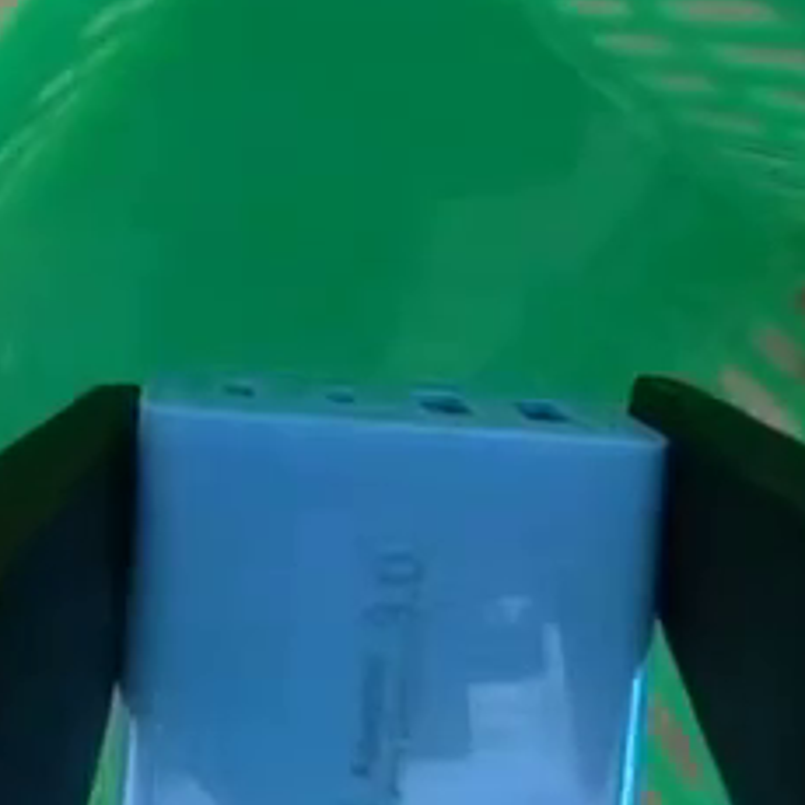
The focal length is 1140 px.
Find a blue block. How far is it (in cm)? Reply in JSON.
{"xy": [393, 544], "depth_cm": 9.3}
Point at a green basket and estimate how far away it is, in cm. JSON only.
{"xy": [456, 99], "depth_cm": 14.4}
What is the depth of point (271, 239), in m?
0.148
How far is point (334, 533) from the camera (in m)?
0.093
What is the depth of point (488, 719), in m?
0.094
